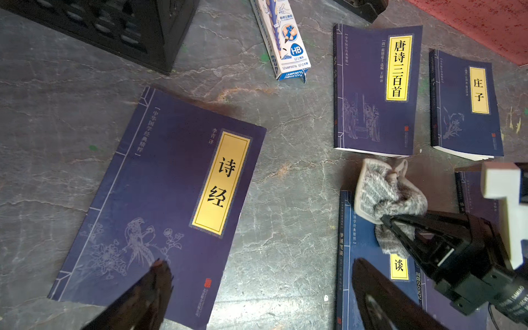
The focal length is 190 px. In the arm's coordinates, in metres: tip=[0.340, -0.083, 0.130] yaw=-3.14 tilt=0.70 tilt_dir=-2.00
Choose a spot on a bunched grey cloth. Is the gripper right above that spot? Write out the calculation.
Bunched grey cloth: pixel (388, 194)
Where the gripper would land: (232, 235)
Error right in the image ≈ 0.201 m
Error up in the image ≈ 0.036 m
Image right, in the arm's axes = (cos(yaw), sin(yaw)) = (cos(-3.14), sin(-3.14)) = (-1.000, -0.002)
Image up, in the arm's axes = (-sin(yaw), cos(yaw)) = (0.002, -1.000)
Move = error right * image right + error up * image up = 0.201 * (-1.000, -0.002) + 0.036 * (0.002, -1.000) = (-0.201, -0.036) m
New position = tip + move = (0.340, -0.083) + (-0.201, -0.036) = (0.139, -0.119) m
Distance to move = sqrt((-0.201)^2 + (-0.036)^2) = 0.204 m
Lined up (within 0.02 m)? 0.204 >= 0.02, so no
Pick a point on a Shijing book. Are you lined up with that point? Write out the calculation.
Shijing book: pixel (160, 200)
Where the gripper would land: (232, 235)
Error right in the image ≈ -0.065 m
Error up in the image ≈ 0.030 m
Image right, in the arm's axes = (cos(yaw), sin(yaw)) = (cos(-3.14), sin(-3.14)) = (-1.000, -0.002)
Image up, in the arm's axes = (-sin(yaw), cos(yaw)) = (0.002, -1.000)
Move = error right * image right + error up * image up = -0.065 * (-1.000, -0.002) + 0.030 * (0.002, -1.000) = (0.065, -0.030) m
New position = tip + move = (0.340, -0.083) + (0.065, -0.030) = (0.405, -0.113) m
Distance to move = sqrt(0.065^2 + (-0.030)^2) = 0.072 m
Lined up (within 0.02 m)? 0.072 >= 0.02, so no
